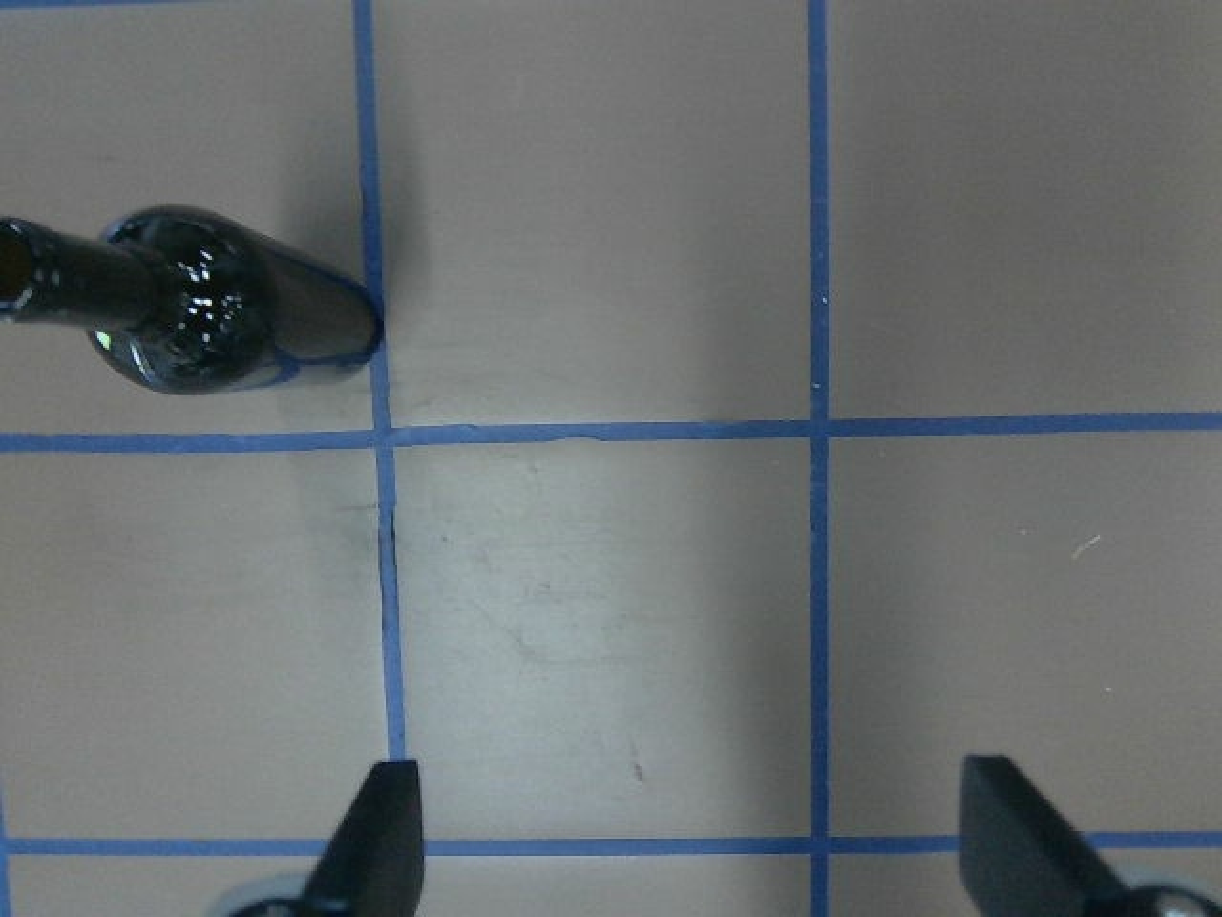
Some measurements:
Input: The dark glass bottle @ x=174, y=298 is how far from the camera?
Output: 30.7 cm
